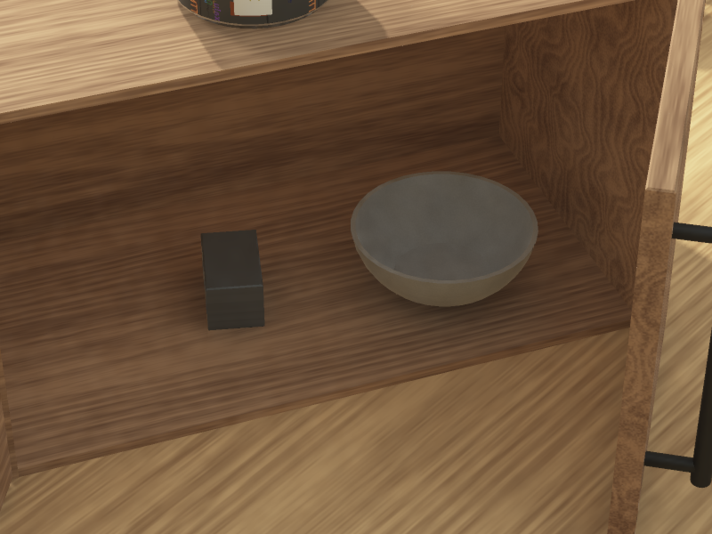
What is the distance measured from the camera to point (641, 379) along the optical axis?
0.96 metres

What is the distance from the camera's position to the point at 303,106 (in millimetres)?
1259

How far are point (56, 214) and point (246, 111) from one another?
0.446 feet

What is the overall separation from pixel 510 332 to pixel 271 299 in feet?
0.48

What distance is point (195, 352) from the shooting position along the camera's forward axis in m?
1.15

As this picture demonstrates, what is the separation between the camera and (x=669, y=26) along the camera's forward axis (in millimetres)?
1054

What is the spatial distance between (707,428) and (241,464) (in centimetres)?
25.8

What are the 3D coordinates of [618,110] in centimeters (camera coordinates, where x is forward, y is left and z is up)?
(114.0, -15.1, 9.0)

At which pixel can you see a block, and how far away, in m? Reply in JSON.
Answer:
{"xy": [232, 279], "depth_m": 1.155}

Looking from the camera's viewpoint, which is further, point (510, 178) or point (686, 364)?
point (510, 178)

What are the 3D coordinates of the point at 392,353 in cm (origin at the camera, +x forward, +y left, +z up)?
(115.2, -2.1, -5.1)

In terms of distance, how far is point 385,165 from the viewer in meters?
1.30

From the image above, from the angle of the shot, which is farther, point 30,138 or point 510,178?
point 510,178

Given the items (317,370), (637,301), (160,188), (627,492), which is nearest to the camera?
(637,301)

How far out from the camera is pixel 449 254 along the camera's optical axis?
1219 millimetres

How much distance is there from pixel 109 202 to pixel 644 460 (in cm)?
40.5

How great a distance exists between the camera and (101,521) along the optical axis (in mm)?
1052

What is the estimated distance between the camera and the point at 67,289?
47.20 inches
